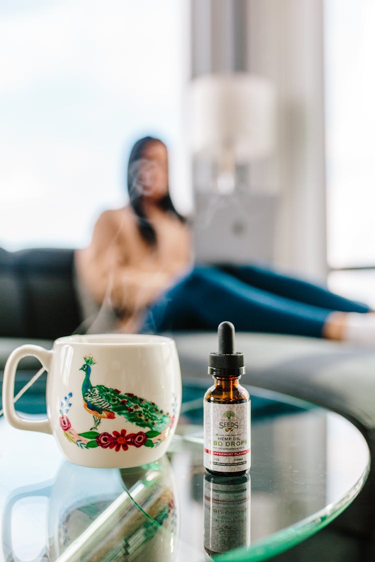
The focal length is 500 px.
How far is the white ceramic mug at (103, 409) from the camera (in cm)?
34.1
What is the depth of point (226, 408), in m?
0.337
